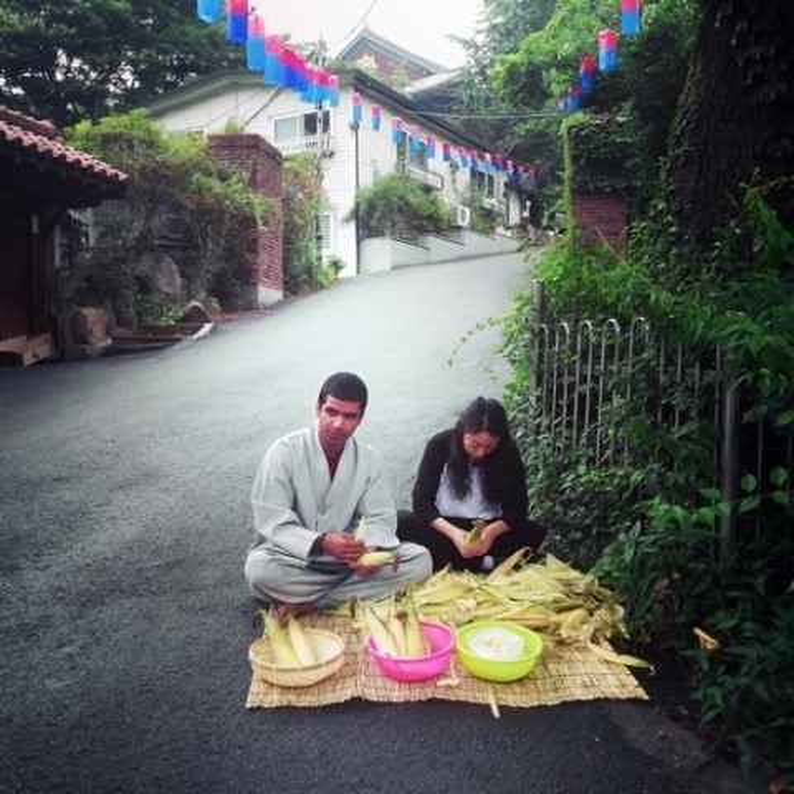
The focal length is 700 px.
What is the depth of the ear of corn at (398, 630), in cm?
370.5
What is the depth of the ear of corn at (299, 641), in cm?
354.5
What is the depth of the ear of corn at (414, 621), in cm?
363.0
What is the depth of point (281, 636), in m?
3.545
